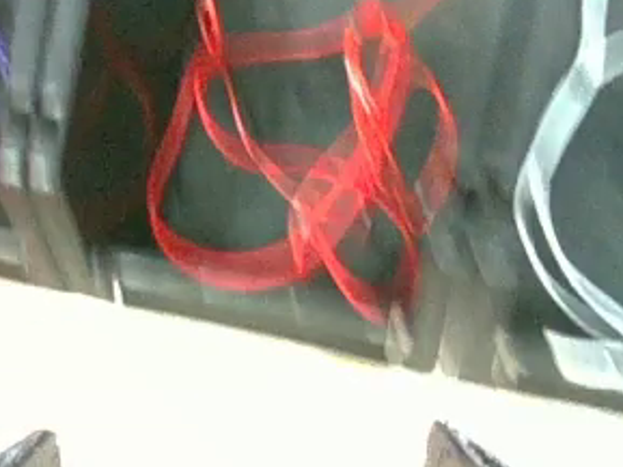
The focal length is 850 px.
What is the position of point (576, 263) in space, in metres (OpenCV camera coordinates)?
(0.083, 0.010, 0.270)

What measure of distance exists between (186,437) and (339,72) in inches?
5.45

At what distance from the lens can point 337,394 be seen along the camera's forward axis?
0.945 feet

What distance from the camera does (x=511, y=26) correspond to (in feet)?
0.675

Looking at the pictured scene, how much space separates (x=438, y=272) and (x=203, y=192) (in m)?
0.114

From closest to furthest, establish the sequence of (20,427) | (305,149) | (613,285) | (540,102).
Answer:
(540,102)
(613,285)
(305,149)
(20,427)

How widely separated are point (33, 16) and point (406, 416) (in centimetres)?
16.9

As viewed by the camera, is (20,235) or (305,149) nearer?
(20,235)

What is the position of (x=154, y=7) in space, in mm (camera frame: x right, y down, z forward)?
(-49, -69, 266)

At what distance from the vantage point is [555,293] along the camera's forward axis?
0.249m

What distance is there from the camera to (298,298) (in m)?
0.248

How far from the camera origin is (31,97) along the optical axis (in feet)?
0.752

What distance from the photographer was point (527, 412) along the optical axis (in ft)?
0.904

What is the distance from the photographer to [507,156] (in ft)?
0.668

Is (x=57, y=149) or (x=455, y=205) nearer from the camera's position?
(x=455, y=205)

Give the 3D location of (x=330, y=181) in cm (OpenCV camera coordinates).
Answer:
(0.6, -1.6, 28.5)

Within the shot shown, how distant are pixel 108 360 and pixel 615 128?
18.9cm

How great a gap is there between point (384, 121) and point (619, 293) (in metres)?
0.092

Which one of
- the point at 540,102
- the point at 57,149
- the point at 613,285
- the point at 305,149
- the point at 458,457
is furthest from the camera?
the point at 305,149

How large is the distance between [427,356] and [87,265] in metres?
0.104

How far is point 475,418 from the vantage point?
0.915 feet

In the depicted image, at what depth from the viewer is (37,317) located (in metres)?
0.312

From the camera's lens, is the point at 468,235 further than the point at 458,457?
Yes
